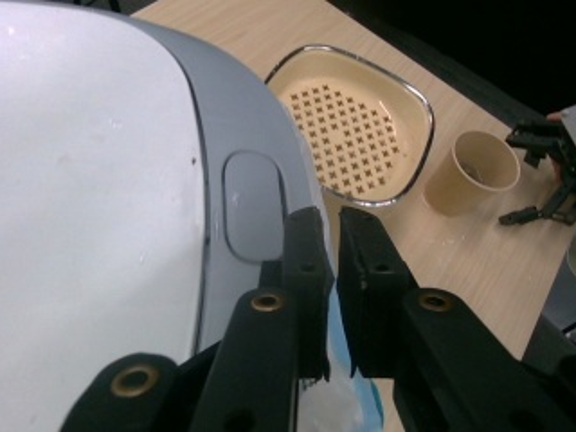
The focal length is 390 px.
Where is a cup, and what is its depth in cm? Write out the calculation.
Pixel: (458, 193)
Endpoints: (437, 209), (504, 142)
Apparent size = √((504 − 437)² + (209 − 142)²) = 95 px
True size ≈ 9.7 cm
Depth = focal length × true size ÷ apparent size = 390 × 9.7 ÷ 95 = 39.8 cm
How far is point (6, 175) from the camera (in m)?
0.111
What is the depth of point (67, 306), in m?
0.101
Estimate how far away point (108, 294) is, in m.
0.104
